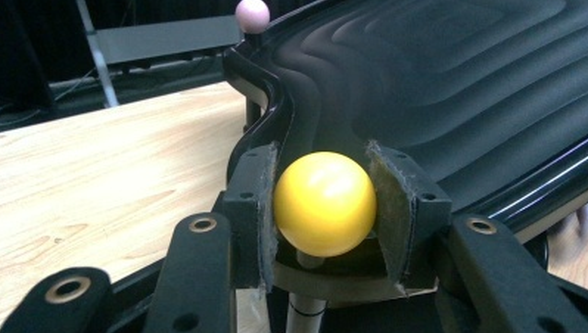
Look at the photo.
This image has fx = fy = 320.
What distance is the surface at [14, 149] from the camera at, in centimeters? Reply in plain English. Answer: From the viewpoint of this photo, the surface at [14, 149] is 32.2 centimeters away.
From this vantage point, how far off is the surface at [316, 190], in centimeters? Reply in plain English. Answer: The distance from the camera to the surface at [316, 190] is 7.8 centimeters.
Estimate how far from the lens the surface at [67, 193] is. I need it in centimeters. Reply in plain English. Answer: The camera is separated from the surface at [67, 193] by 27.7 centimeters.
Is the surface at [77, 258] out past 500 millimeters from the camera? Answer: no
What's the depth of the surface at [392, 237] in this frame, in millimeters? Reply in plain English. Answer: From where the picture was taken, the surface at [392, 237] is about 79 millimeters away.
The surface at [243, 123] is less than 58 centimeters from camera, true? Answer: yes
